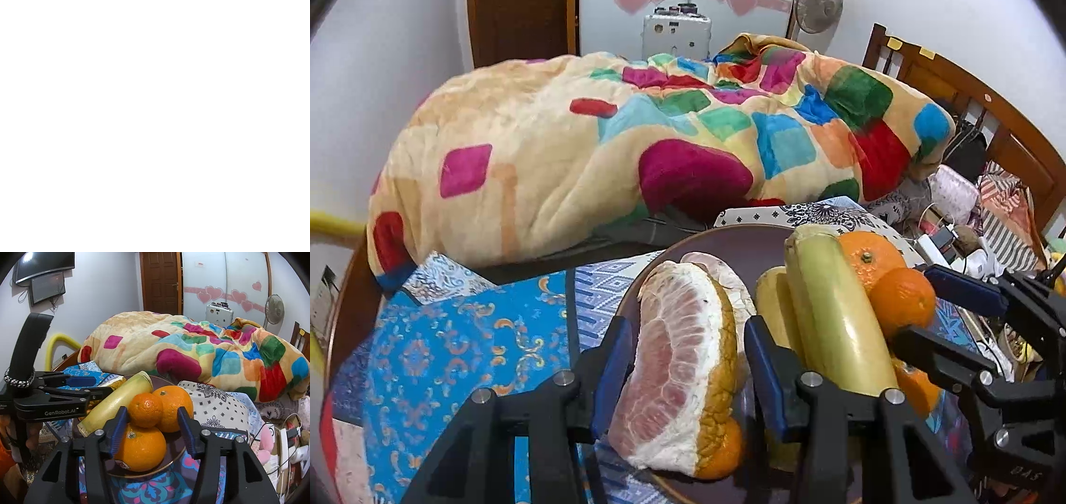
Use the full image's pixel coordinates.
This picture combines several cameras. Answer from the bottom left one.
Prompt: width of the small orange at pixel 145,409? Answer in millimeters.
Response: I'd estimate 34 mm.

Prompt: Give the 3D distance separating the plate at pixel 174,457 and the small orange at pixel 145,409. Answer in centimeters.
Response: The distance is about 7 cm.

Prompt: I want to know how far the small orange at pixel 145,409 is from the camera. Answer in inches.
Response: Roughly 4 in from the viewpoint.

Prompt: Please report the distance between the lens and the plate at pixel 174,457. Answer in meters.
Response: Depth: 0.12 m.

